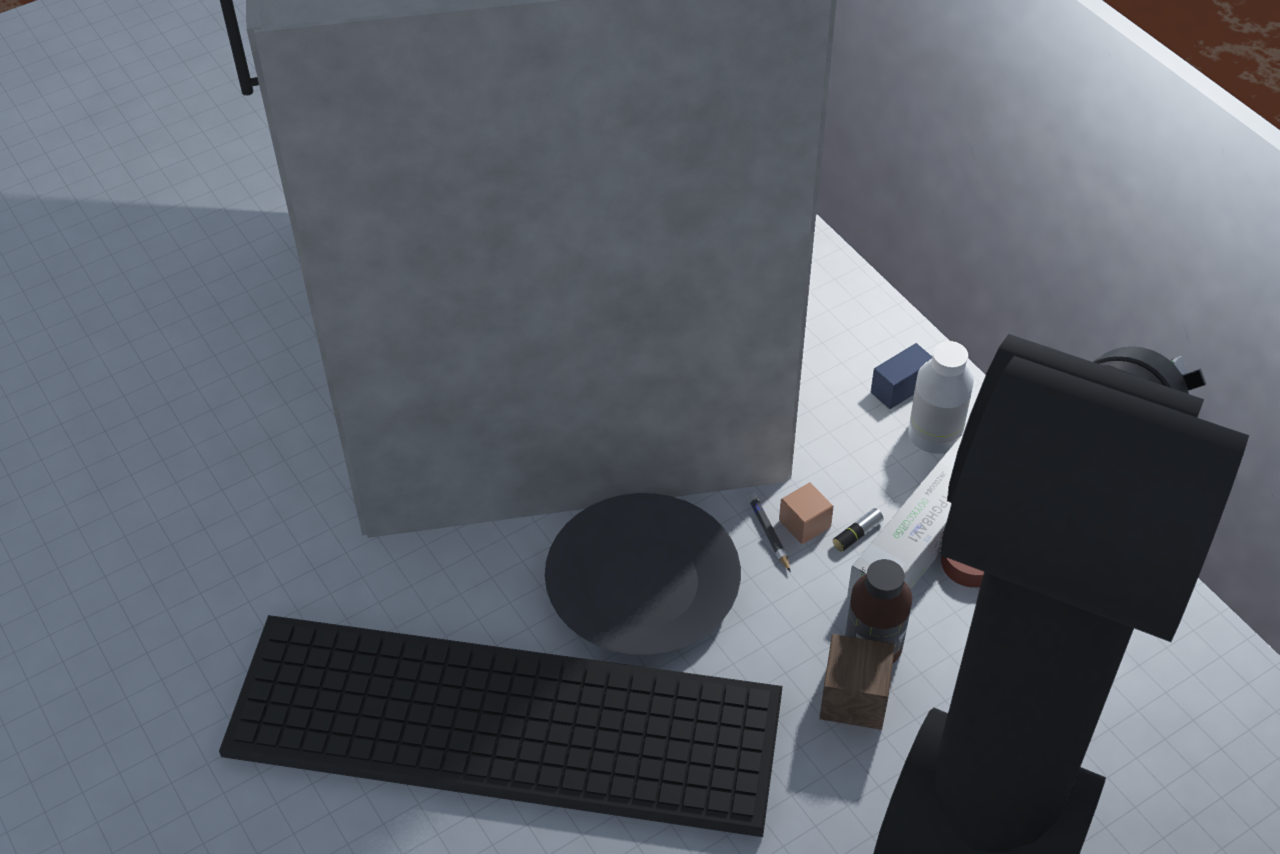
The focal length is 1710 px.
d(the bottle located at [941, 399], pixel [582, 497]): 0.3 m
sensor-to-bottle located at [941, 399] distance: 1.5 m
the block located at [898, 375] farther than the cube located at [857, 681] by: 0.2 m
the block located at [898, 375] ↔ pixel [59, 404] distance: 0.8 m
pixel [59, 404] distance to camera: 1.6 m
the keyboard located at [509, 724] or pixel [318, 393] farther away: pixel [318, 393]
